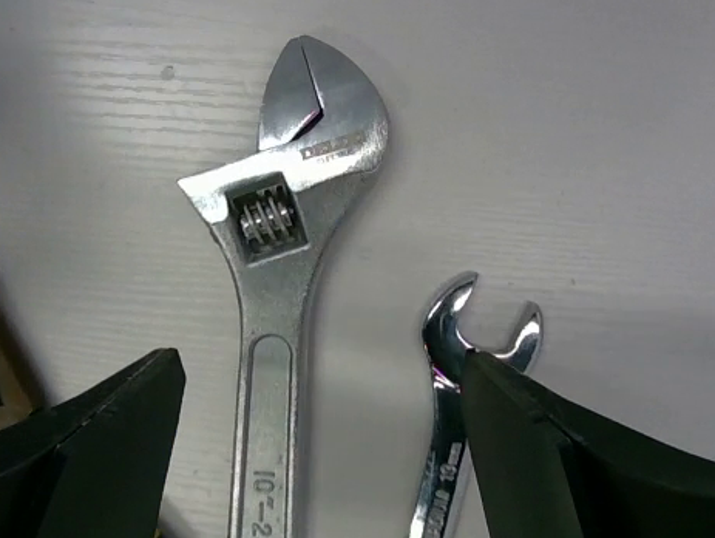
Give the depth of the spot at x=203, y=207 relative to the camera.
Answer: 18.0 cm or so.
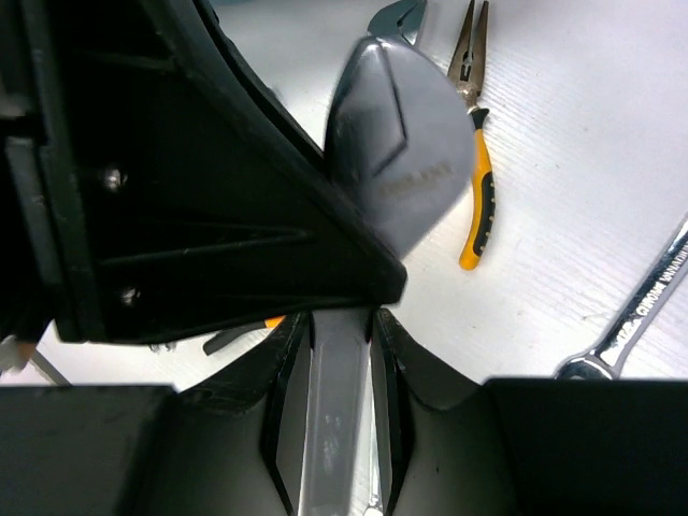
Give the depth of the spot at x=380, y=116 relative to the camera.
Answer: 10.5 cm or so.
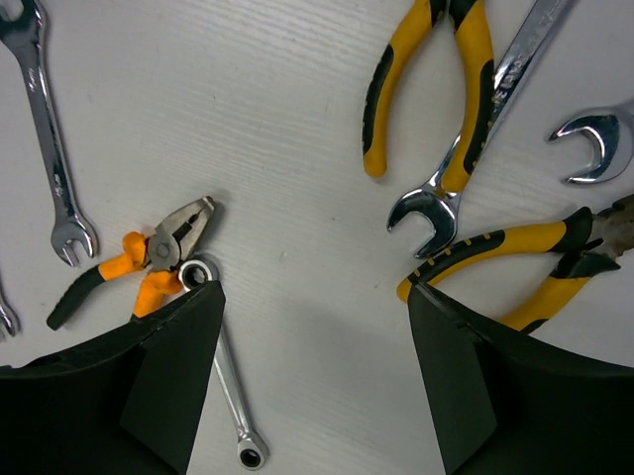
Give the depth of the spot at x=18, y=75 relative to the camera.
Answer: 22.5 cm or so.
